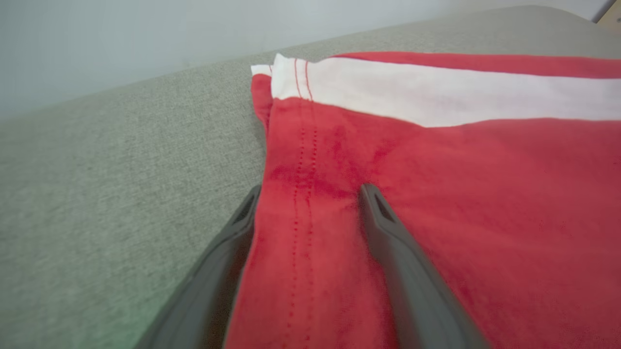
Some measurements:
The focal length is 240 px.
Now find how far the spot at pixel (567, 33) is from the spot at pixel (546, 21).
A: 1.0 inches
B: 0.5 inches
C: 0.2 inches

A

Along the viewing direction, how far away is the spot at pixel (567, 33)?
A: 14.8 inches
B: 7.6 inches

B

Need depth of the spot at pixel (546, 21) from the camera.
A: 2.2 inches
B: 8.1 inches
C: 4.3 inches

B

